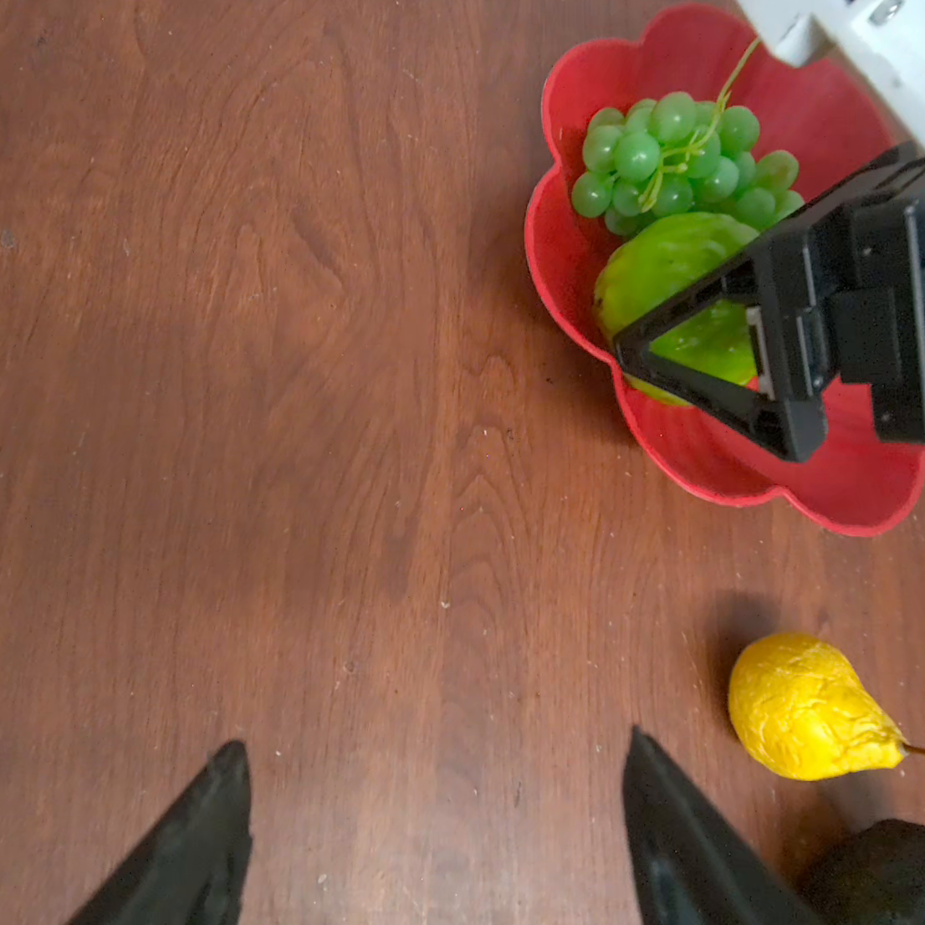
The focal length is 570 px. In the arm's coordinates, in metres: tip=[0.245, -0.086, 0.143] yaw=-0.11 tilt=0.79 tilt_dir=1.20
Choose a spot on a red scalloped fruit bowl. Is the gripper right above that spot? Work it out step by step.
Red scalloped fruit bowl: at (858, 488)
Where the gripper would land: (348, 680)
Offset right in the image ≈ 0.221 m
Offset up in the image ≈ 0.074 m
Image right, in the arm's axes = (cos(yaw), sin(yaw)) = (cos(-0.11), sin(-0.11)) = (0.994, -0.110)
Image up, in the arm's axes = (-sin(yaw), cos(yaw)) = (0.110, 0.994)
Move = offset right · image right + offset up · image up = 0.221 · (0.994, -0.110) + 0.074 · (0.110, 0.994) = (0.228, 0.049) m
New position = tip + move = (0.245, -0.086) + (0.228, 0.049) = (0.473, -0.037) m
Distance to move = √(0.228² + 0.049²) = 0.233 m
Lined up (within 0.02 m)? 0.233 ≥ 0.02, so no
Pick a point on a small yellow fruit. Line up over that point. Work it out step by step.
Small yellow fruit: at (814, 728)
Where the gripper would land: (348, 680)
Offset right in the image ≈ 0.174 m
Offset up in the image ≈ -0.017 m
Image right, in the arm's axes = (cos(yaw), sin(yaw)) = (cos(-0.11), sin(-0.11)) = (0.994, -0.110)
Image up, in the arm's axes = (-sin(yaw), cos(yaw)) = (0.110, 0.994)
Move = offset right · image right + offset up · image up = 0.174 · (0.994, -0.110) + (-0.017) · (0.110, 0.994) = (0.171, -0.036) m
New position = tip + move = (0.245, -0.086) + (0.171, -0.036) = (0.416, -0.122) m
Distance to move = √(0.171² + (-0.036)²) = 0.175 m
Lined up before the move (within 0.02 m)? 0.175 ≥ 0.02, so no
